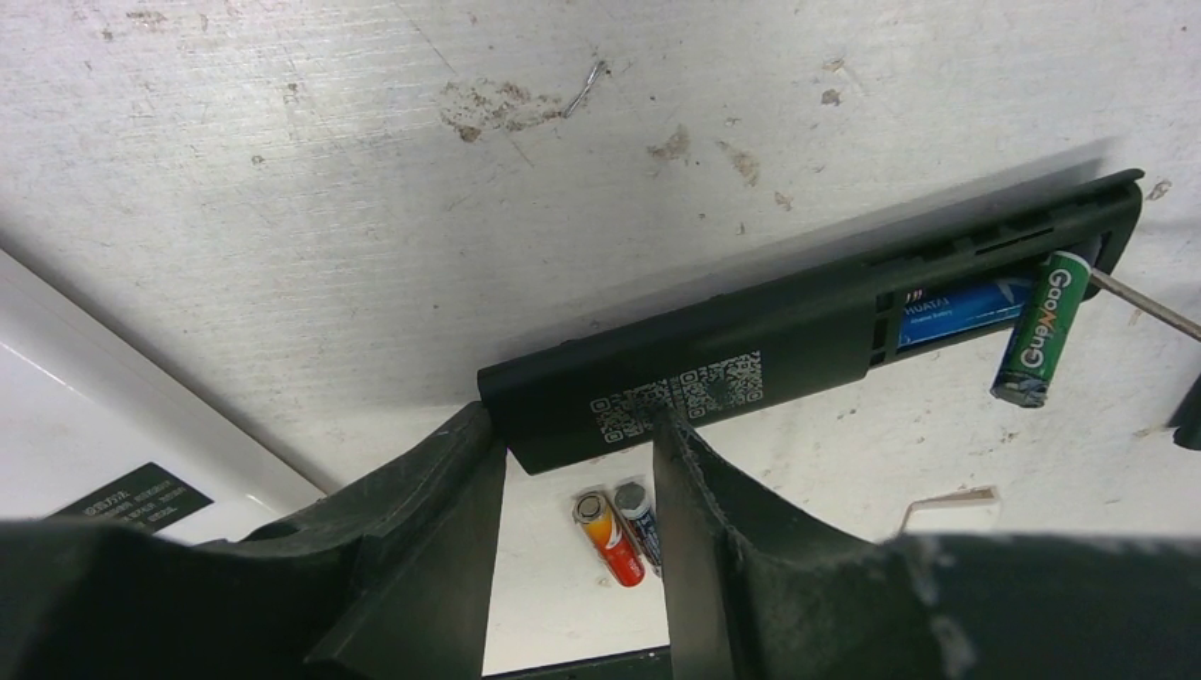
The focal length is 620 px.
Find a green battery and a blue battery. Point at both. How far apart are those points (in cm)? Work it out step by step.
Green battery: at (1048, 315), depth ≈ 13.0 cm
Blue battery: at (956, 310), depth ≈ 14.1 cm
Difference across the image ≈ 1.3 cm
Depth difference = 14.1 - 13.0 = 1.1 cm
Distance = sqrt(difference across the image^2 + depth difference^2) = sqrt(1.3^2 + 1.1^2) = 1.7 cm
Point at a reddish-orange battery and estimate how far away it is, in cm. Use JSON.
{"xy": [594, 516], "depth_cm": 18.2}
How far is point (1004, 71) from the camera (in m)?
0.123
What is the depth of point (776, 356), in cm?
14.2
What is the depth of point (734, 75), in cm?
11.5
